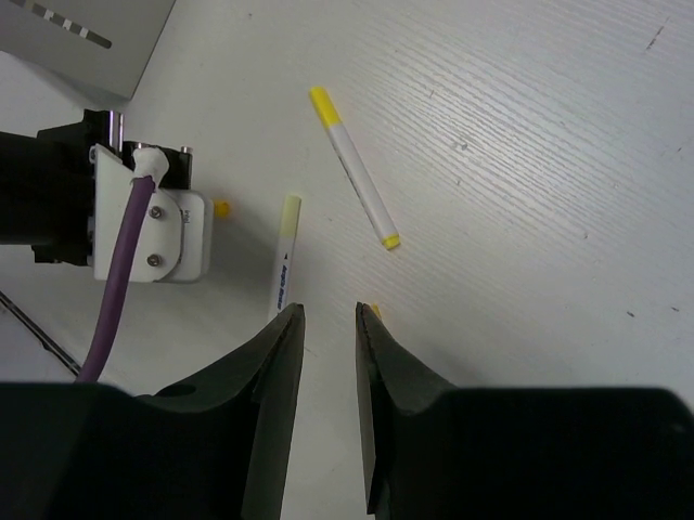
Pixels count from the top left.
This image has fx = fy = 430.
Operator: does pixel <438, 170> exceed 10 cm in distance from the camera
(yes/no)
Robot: Yes
